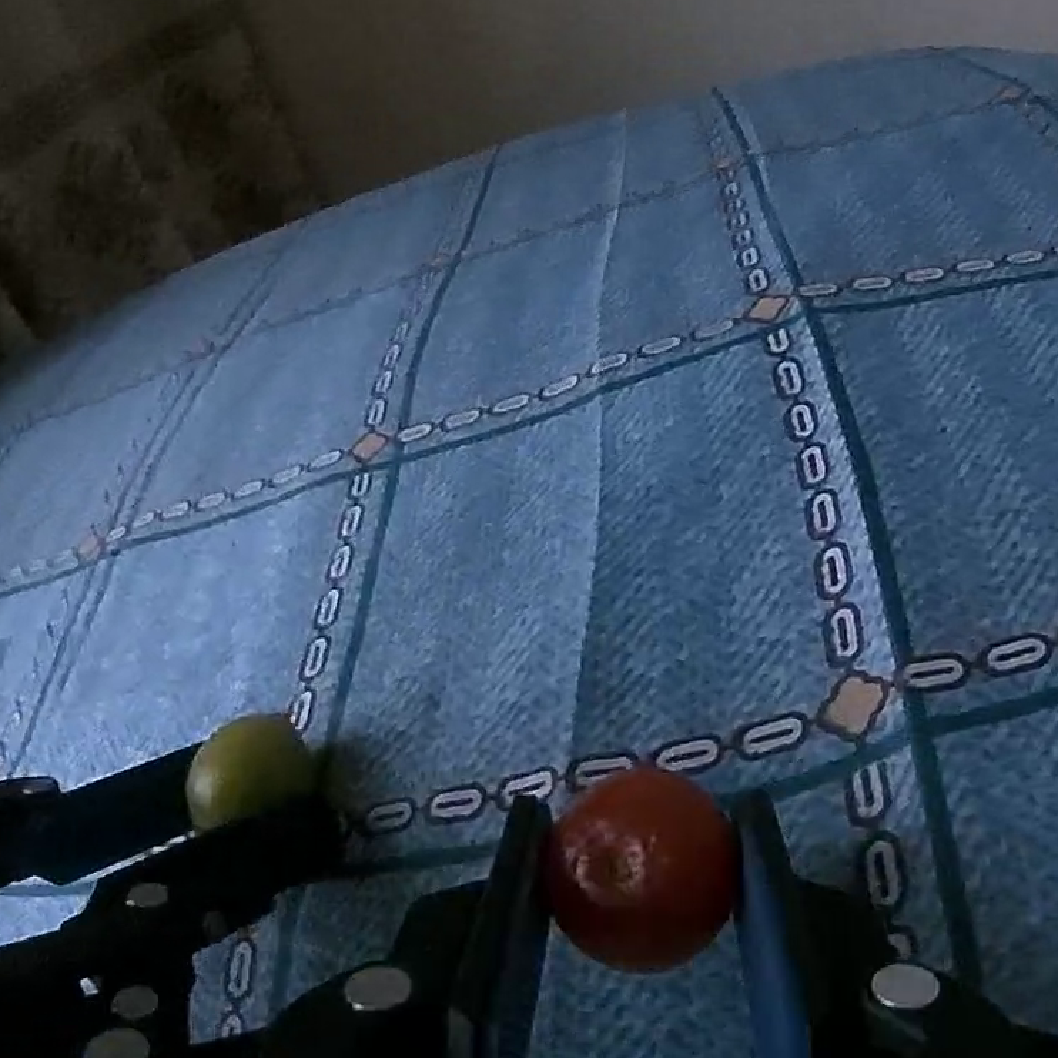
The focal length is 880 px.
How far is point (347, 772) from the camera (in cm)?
18.1
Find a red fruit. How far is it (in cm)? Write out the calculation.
Pixel: (640, 870)
Opposite edges: (571, 941), (714, 798)
Size in the image = √((714 − 571)² + (941 − 798)²) = 202 px
Real size ≈ 2.7 cm
Depth = focal length × real size / size in the image = 880 × 2.7 / 202 = 11.8 cm
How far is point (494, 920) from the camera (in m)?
0.091
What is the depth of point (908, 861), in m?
0.130
